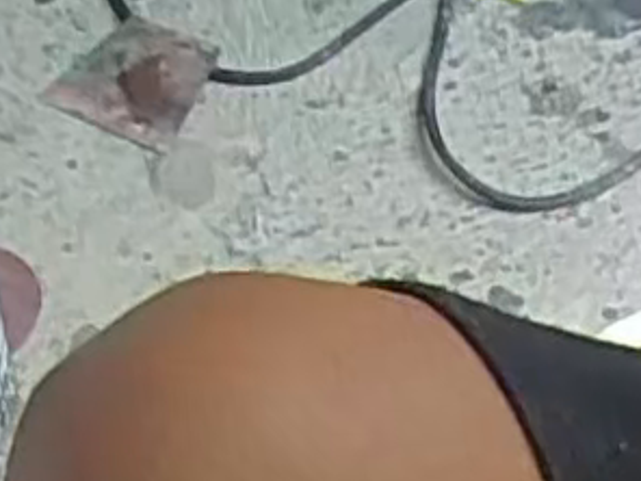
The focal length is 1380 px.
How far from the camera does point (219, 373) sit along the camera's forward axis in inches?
10.64

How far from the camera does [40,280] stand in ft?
2.685

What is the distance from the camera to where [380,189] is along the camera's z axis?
87.7 centimetres

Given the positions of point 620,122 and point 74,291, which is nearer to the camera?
point 74,291

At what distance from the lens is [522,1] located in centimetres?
100.2

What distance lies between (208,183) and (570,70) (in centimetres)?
26.5

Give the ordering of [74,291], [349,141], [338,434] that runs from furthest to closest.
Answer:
[349,141] > [74,291] > [338,434]

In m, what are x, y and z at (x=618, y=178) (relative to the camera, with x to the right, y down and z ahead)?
(0.186, -0.038, 0.887)

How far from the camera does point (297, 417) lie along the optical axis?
10.49 inches

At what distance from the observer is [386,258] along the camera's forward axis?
2.772 feet

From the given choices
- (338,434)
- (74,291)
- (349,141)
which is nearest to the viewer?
(338,434)

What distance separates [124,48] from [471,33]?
0.241 m

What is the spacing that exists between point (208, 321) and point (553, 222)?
1.993 feet

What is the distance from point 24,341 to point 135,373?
533 millimetres

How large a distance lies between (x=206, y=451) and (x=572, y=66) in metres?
0.738

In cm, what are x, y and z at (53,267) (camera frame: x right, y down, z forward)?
(-16.2, 1.6, 82.7)

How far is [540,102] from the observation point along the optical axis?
93.4 centimetres

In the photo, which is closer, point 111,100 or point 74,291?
point 74,291

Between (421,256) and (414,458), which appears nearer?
(414,458)

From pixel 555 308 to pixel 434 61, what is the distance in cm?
22.1

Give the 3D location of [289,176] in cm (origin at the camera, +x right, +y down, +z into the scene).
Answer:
(-2.0, -4.0, 87.5)

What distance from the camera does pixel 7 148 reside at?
2.894 ft

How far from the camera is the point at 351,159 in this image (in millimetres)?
895
